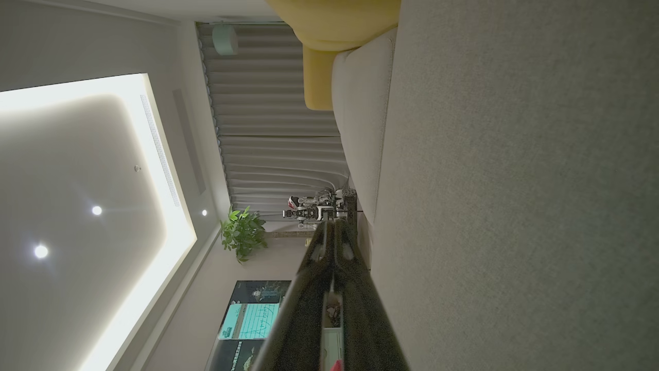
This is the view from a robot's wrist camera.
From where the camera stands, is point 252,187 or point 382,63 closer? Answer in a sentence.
Between point 252,187 and point 382,63, the one that comes first in depth is point 382,63.
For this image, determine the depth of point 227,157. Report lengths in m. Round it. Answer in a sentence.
In camera coordinates, point 227,157 has a depth of 4.1 metres.
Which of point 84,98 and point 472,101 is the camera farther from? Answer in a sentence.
Of the pair point 84,98 and point 472,101, the one farther out is point 84,98.
